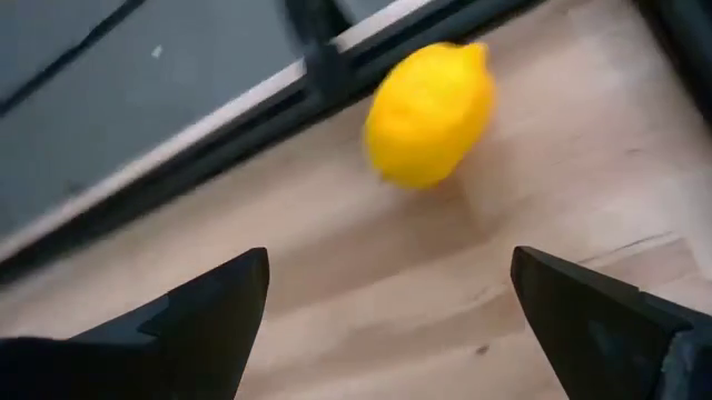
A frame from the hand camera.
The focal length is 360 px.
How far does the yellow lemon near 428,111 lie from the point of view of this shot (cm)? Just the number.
14.6
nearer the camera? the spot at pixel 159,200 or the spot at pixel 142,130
spot at pixel 159,200
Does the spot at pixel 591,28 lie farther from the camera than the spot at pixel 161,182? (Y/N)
N
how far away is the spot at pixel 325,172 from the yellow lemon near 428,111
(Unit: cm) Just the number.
8.4
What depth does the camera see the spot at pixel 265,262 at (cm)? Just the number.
10.4
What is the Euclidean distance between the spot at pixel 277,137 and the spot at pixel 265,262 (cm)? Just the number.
13.3
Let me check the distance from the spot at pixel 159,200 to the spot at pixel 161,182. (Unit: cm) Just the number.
1.5
